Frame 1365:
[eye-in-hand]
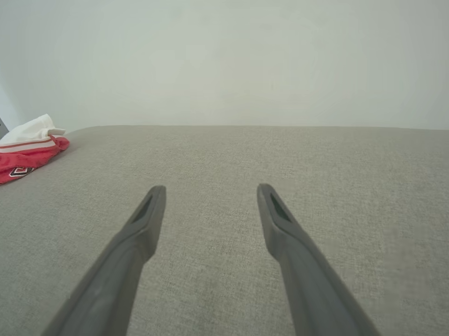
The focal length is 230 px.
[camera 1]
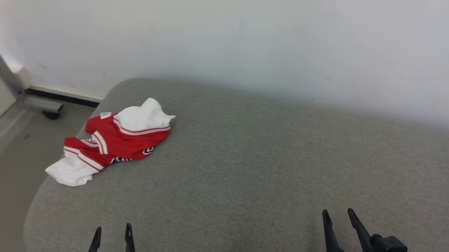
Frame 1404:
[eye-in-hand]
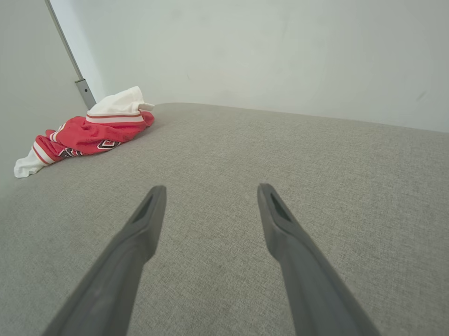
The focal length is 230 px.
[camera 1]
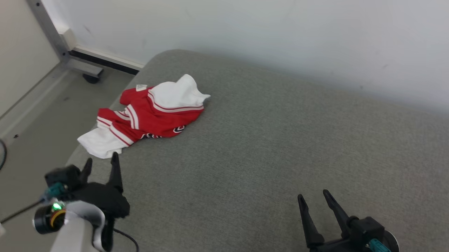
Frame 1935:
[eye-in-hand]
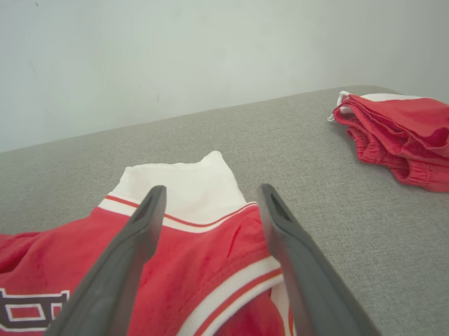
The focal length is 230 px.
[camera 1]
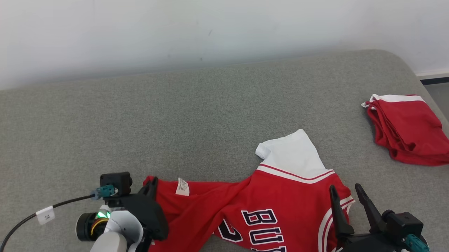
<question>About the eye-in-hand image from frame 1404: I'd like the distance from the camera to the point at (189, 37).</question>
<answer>26.5 inches.</answer>
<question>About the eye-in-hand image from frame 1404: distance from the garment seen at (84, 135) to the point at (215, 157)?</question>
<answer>9.3 inches.</answer>
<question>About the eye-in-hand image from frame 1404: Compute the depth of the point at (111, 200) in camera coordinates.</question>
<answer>10.7 inches.</answer>
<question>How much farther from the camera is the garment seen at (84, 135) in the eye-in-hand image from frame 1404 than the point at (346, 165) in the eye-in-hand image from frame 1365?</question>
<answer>4.2 inches.</answer>
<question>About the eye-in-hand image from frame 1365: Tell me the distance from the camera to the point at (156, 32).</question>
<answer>23.5 inches.</answer>
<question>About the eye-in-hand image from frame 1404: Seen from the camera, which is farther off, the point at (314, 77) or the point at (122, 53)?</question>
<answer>The point at (122, 53).</answer>
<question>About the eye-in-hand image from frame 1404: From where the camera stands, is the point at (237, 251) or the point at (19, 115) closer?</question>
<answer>The point at (237, 251).</answer>
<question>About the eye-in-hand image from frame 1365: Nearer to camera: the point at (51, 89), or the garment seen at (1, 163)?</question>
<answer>The garment seen at (1, 163).</answer>
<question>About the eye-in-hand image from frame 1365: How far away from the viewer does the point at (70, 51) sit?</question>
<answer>28.2 inches.</answer>
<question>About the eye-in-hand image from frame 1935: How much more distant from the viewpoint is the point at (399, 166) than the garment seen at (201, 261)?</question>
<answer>3.1 inches.</answer>
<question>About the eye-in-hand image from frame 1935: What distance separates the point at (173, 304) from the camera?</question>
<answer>5.0 inches.</answer>
